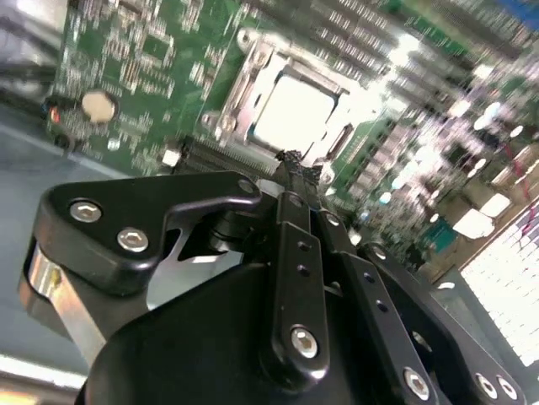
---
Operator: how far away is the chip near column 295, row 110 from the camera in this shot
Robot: ~21.1 centimetres.
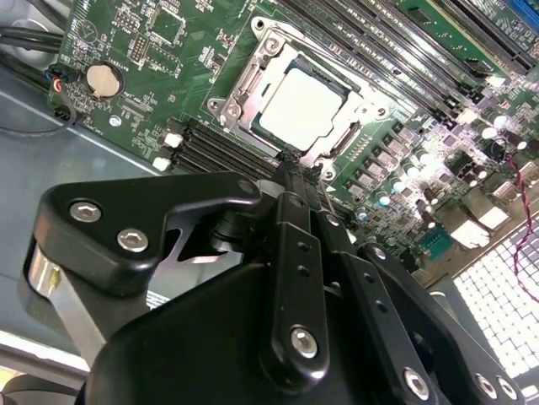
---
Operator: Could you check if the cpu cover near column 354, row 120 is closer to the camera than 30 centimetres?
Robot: Yes.
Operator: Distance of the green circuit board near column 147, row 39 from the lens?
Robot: ~19.8 centimetres.
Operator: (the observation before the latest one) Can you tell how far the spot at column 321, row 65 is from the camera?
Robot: ~20.2 centimetres.
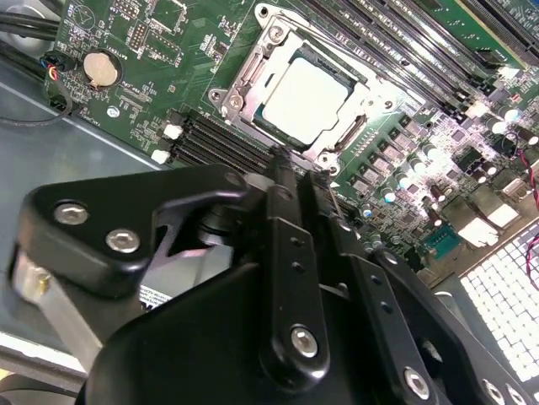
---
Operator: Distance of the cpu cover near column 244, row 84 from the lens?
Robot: ~20.1 centimetres.
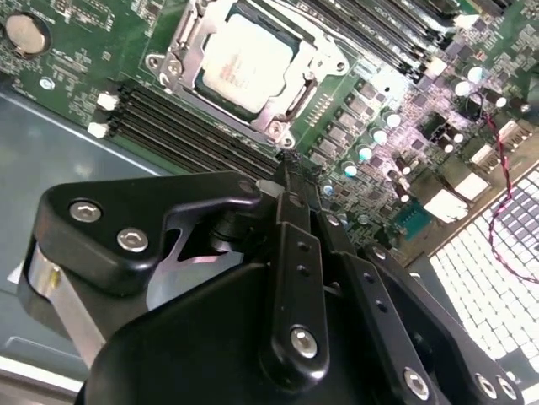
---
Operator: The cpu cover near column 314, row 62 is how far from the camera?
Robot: ~18.7 centimetres.
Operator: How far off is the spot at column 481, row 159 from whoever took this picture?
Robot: ~20.5 centimetres.
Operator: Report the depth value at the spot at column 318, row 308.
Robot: ~7.3 centimetres.
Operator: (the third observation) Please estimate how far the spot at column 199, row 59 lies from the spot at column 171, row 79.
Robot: ~2.2 centimetres.
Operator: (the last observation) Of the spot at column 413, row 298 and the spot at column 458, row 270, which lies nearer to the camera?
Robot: The spot at column 413, row 298.
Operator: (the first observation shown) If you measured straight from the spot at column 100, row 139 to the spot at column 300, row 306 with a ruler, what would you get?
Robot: ~21.0 centimetres.
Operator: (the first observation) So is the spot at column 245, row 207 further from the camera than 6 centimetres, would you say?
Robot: Yes.
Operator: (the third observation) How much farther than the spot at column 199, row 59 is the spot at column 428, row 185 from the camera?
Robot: ~4.1 centimetres.
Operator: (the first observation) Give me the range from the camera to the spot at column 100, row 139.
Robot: ~22.9 centimetres.
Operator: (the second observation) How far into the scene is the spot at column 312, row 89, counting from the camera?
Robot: ~20.3 centimetres.
